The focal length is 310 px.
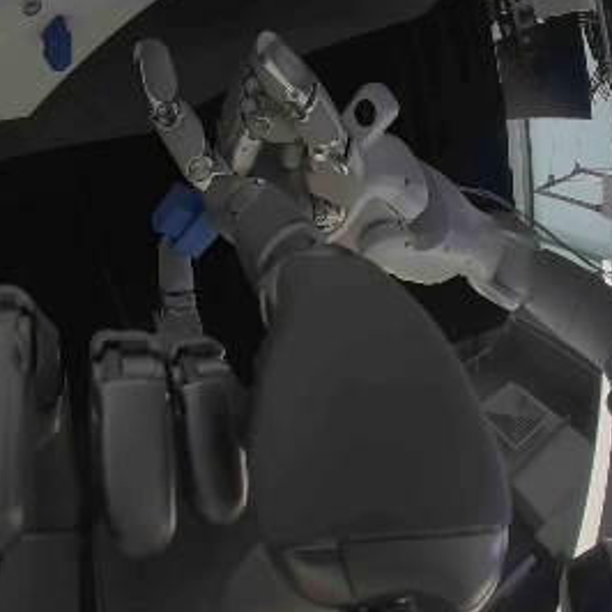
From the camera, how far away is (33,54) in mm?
127

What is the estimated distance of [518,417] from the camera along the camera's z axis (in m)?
2.249

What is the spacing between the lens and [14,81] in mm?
137

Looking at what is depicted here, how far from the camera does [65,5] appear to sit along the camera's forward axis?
0.356 feet

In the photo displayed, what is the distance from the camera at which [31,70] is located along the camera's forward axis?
139 millimetres

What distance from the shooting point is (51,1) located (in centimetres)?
9.7

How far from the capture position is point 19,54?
0.116 m

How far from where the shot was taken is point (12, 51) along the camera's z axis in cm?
10.8

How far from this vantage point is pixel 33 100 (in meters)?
0.176
